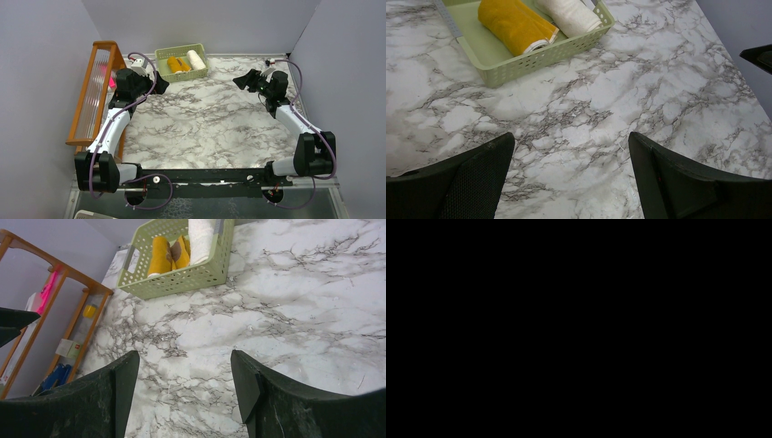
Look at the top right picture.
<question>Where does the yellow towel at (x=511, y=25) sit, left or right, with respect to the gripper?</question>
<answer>Left, no doubt.</answer>
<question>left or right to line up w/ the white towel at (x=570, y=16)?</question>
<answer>I'd say left.</answer>
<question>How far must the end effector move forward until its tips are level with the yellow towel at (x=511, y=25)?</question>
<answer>It's 26.2 cm.</answer>
